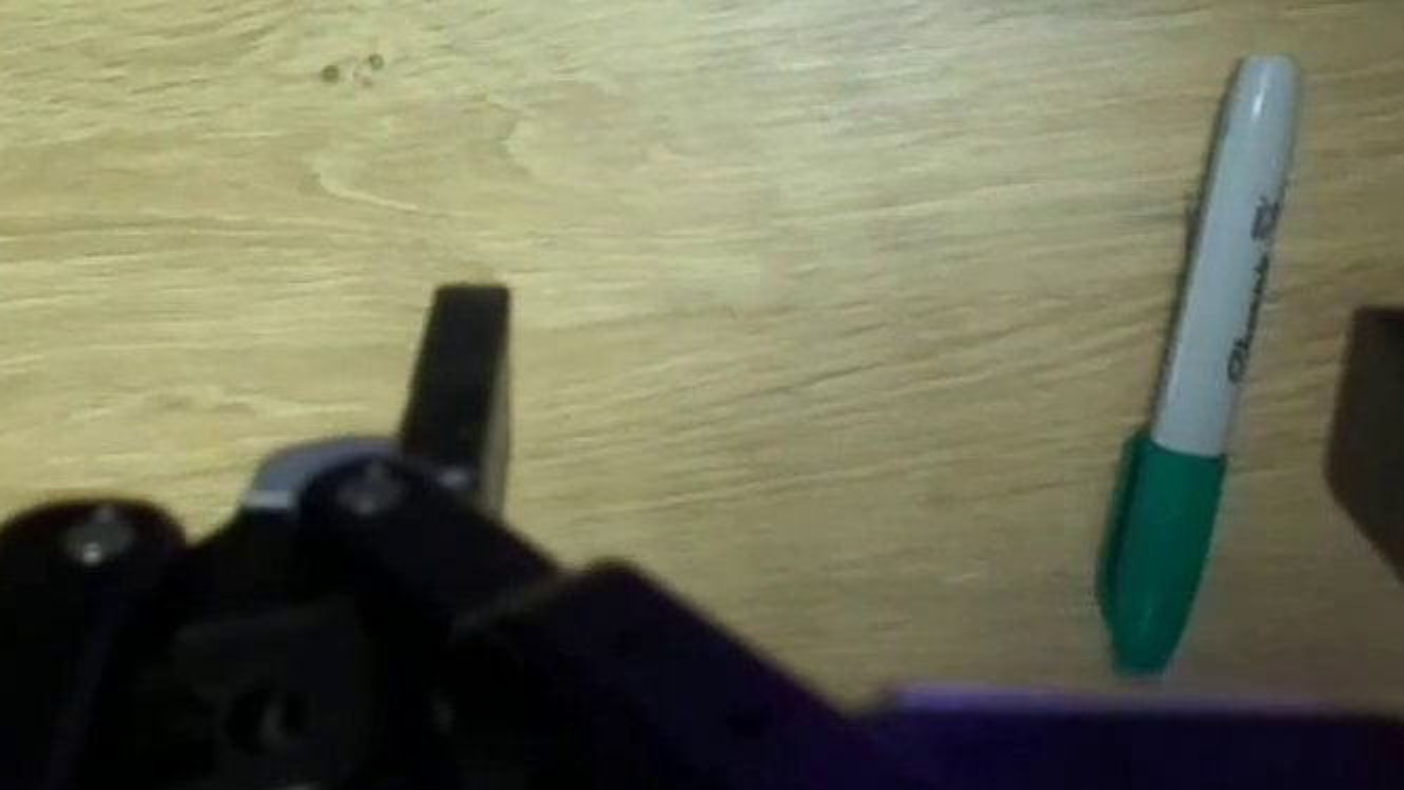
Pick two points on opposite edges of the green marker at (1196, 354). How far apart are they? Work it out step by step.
Physical size ≈ 14.1 cm
Endpoints: (1127, 677), (1261, 58)
Size in the image = √((1261 - 1127)² + (677 - 58)²) = 633 px
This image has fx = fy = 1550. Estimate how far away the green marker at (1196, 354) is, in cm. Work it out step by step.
Distance = focal length × physical size / size in the image = 1550 × 14.1 / 633 = 34.5 cm
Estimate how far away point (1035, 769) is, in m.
0.088
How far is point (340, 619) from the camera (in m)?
0.110
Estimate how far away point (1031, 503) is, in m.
0.353
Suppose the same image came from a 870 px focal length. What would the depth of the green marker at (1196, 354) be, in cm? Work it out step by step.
Distance = focal length × physical size / size in the image = 870 × 14.1 / 633 = 19.4 cm
